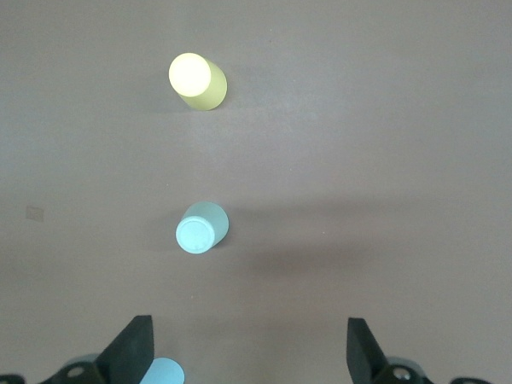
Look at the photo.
Would shifting the light blue cup at (x=203, y=225) to the right be the way to align it with the stationary gripper? Answer yes or no.
Yes
What direction should the gripper shift laterally to get farther from the yellow cup at (x=200, y=82)?
right
Moving forward 0.41 metres, would the gripper's fingertips stop short of the yellow cup at (x=200, y=82)? Answer yes or no.
No
In the photo, compared with the yellow cup at (x=200, y=82), is the light blue cup at (x=203, y=225) down or up?
down
